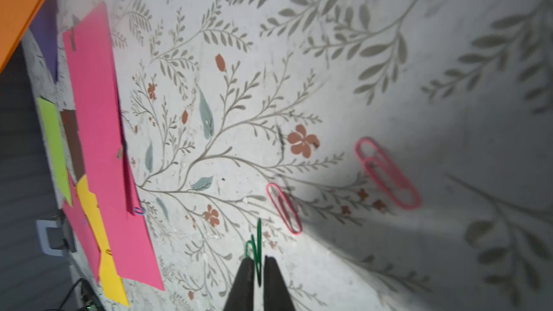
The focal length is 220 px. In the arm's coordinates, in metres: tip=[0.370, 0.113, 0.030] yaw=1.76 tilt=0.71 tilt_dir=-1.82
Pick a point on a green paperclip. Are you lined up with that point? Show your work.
Green paperclip: pixel (257, 241)
Going straight down, the gripper lands at: (289, 244)
Gap right in the picture ≈ -0.018 m
Gap up in the picture ≈ -0.004 m
Picture right, in the arm's axes = (cos(yaw), sin(yaw)) = (cos(1.76), sin(1.76)) = (-0.188, 0.982)
Picture up, in the arm's axes = (-sin(yaw), cos(yaw)) = (-0.982, -0.188)
Move = gap right × picture right + gap up × picture up = -0.018 × (-0.188, 0.982) + (-0.004) × (-0.982, -0.188) = (0.007, -0.017) m
Goal = tip + move = (0.370, 0.113) + (0.007, -0.017) = (0.377, 0.096) m
Length of the move = √(0.007² + (-0.017)²) = 0.018 m
Lined up (within 0.02 m)? 0.018 < 0.02, so yes
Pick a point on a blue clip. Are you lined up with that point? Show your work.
Blue clip: pixel (138, 210)
Going straight down, the gripper lands at: (289, 244)
Gap right in the picture ≈ -0.186 m
Gap up in the picture ≈ -0.040 m (measured in the arm's xy plane; from this camera angle, the point appears above the landing spot)
Picture right, in the arm's axes = (cos(yaw), sin(yaw)) = (cos(1.76), sin(1.76)) = (-0.188, 0.982)
Picture up, in the arm's axes = (-sin(yaw), cos(yaw)) = (-0.982, -0.188)
Move = gap right × picture right + gap up × picture up = -0.186 × (-0.188, 0.982) + (-0.040) × (-0.982, -0.188) = (0.074, -0.175) m
Goal = tip + move = (0.370, 0.113) + (0.074, -0.175) = (0.444, -0.062) m
Length of the move = √(0.074² + (-0.175)²) = 0.190 m
Lined up (within 0.02 m)? 0.190 ≥ 0.02, so no
